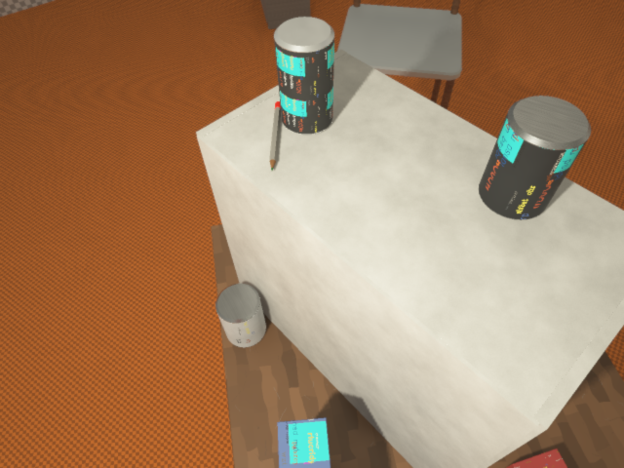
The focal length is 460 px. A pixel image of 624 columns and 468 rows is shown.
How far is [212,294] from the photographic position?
63.31 inches

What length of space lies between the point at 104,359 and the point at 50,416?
8.32 inches

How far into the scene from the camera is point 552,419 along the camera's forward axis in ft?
1.23

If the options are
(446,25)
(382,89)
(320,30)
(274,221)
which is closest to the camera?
(320,30)

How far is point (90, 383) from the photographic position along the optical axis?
143.3 centimetres

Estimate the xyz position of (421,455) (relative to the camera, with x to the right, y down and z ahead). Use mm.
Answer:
(154, 311, 649)

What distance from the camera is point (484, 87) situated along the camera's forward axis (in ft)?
7.40

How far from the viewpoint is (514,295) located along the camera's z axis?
443 mm

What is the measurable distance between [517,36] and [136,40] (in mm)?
2087

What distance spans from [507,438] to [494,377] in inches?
2.87

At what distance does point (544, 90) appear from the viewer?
7.323 ft

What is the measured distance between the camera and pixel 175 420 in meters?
1.36

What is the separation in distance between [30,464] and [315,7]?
257.8 centimetres

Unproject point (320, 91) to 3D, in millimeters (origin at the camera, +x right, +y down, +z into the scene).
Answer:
(9, -164, 530)

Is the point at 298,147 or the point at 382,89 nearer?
the point at 298,147

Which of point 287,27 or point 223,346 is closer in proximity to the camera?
point 287,27

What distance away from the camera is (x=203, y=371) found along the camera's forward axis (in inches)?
56.98
